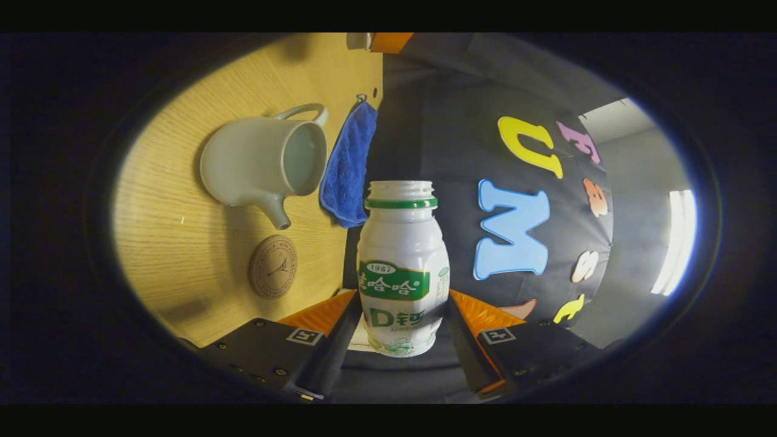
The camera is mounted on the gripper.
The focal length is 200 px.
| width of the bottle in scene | 2.1 inches |
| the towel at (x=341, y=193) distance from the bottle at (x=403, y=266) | 12.2 inches |
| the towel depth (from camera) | 14.7 inches |
